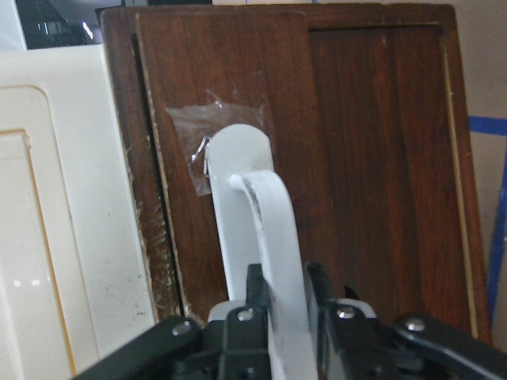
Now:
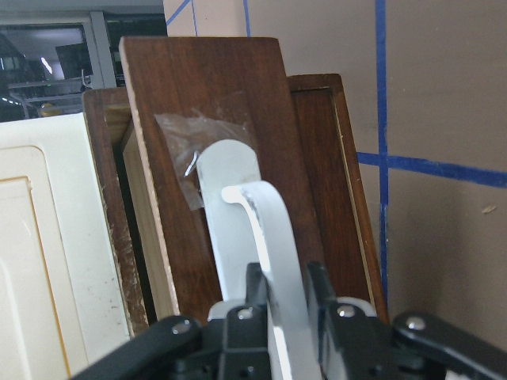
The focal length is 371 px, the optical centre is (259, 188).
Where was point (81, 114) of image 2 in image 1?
[101, 45]
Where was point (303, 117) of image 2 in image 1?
[401, 64]
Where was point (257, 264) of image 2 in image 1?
moved
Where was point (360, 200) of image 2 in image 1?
[469, 183]
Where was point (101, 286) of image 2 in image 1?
[123, 285]
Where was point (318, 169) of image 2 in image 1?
[416, 138]
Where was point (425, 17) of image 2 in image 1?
out of view
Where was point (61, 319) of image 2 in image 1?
[70, 327]
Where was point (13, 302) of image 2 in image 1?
[5, 301]
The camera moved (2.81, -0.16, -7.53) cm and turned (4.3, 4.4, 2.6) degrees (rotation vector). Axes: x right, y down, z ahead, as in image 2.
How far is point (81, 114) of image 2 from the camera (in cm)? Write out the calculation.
Same point in image 1: (101, 45)
Lens distortion: small
Without the rotation = (101, 45) rotated by (-4.3, -4.4, -2.6) degrees = (65, 79)
Shift in y = 79 − 114 = -35 px
Pixels from centre = 79 − 188 = -109 px
Depth = (focal length × move down − pixels from centre × move ahead) ÷ shift = (371 × (-0.16) − (-109) × (-7.53)) ÷ (-35) = (-59.36 − 820.77) ÷ (-35) = -880.13 ÷ (-35) = 25.1 cm
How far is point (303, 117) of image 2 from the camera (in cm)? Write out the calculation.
Same point in image 1: (401, 64)
Lens distortion: small
Without the rotation = (401, 64) rotated by (-4.3, -4.4, -2.6) degrees = (362, 92)
Shift in x = 362 − 303 = 59 px
Pixels from centre = 362 − 259 = 103 px
Depth = (focal length × move right − pixels from centre × move ahead) ÷ shift = (371 × 2.81 − 103 × (-7.53)) ÷ 59 = (1042.51 − (-775.59)) ÷ 59 = 1818.1 ÷ 59 = 30.8 cm
